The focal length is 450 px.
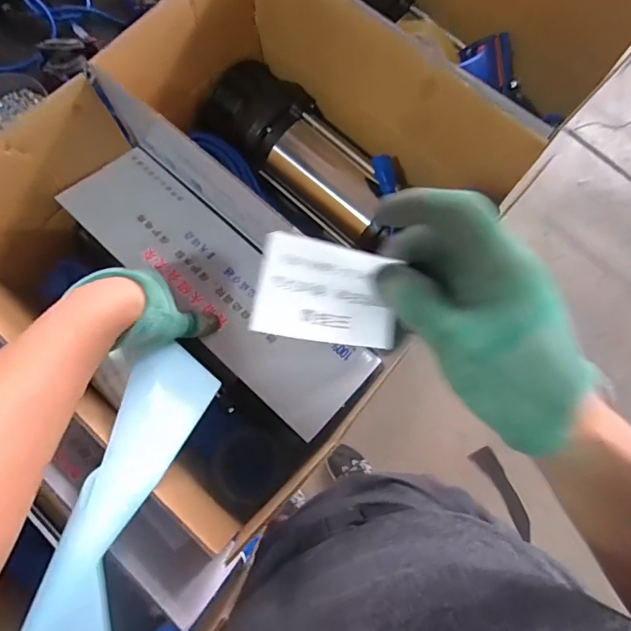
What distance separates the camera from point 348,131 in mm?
627

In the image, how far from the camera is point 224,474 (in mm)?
481

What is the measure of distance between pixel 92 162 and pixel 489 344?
48.8 cm

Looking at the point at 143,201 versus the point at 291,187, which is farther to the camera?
the point at 291,187

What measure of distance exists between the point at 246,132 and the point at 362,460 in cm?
101.6

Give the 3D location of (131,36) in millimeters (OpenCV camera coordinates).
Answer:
(-184, -279, 447)

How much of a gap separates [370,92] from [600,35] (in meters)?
0.270

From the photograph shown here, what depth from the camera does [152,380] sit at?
1.294 ft

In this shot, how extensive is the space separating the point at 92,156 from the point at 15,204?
0.315 ft

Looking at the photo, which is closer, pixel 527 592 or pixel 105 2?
pixel 527 592

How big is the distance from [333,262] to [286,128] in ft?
1.247

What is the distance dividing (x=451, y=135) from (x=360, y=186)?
0.435 ft

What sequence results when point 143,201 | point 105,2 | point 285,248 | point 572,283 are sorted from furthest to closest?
point 572,283
point 105,2
point 143,201
point 285,248

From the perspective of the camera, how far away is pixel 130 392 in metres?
0.377

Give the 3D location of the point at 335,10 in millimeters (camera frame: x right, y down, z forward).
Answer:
(22, -330, 485)

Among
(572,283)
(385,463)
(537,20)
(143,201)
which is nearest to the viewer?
(143,201)

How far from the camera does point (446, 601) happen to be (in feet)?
0.896

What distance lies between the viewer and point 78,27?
0.775 meters

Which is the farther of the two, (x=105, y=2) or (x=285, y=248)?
(x=105, y=2)

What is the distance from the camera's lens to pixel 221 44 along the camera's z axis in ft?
1.840

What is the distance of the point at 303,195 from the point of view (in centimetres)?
59.0

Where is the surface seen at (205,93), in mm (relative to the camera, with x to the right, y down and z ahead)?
(-146, -294, 593)

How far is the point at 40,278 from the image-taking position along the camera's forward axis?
52.7 centimetres
